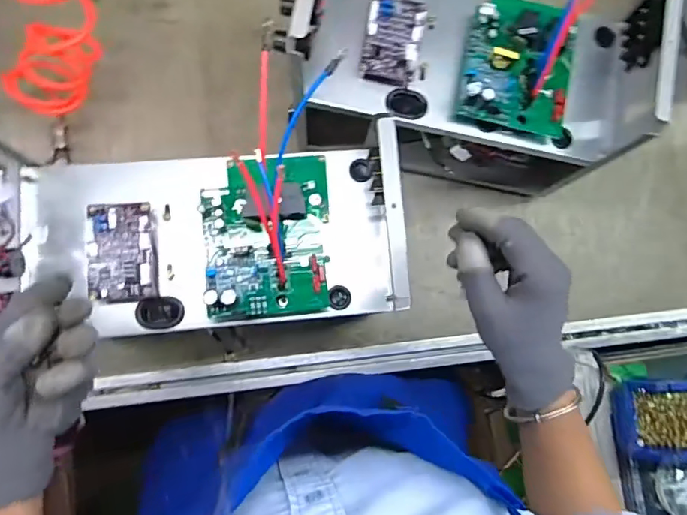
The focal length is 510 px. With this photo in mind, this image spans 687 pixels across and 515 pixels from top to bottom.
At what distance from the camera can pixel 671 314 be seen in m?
0.737

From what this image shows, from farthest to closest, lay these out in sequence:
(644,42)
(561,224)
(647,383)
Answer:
(561,224)
(647,383)
(644,42)

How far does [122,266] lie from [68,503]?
2.387 ft

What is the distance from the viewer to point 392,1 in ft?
1.800

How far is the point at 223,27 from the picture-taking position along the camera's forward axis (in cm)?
75.1

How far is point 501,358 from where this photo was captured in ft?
1.230

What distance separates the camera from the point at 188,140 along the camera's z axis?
0.729m

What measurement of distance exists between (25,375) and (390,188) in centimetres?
30.8

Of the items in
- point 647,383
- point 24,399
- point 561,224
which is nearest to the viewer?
point 24,399

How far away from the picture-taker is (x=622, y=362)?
69.9 centimetres

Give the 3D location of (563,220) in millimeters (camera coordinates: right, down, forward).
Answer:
(318, -54, 726)

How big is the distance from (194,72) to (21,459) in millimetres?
568

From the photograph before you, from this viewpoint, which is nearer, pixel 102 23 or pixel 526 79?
pixel 526 79

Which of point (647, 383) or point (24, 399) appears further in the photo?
point (647, 383)

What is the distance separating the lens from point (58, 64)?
2.056ft

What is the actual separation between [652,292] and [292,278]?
55.4cm

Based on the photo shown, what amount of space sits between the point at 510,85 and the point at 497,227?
0.856 ft

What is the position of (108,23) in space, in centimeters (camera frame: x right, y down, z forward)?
(-33.3, -33.2, 74.1)

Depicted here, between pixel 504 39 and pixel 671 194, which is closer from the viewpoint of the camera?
pixel 504 39

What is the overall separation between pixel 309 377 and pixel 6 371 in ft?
1.322

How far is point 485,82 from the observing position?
546 millimetres

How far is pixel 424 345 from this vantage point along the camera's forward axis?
712 mm

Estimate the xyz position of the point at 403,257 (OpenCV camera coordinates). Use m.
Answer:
(0.052, 0.000, 0.442)
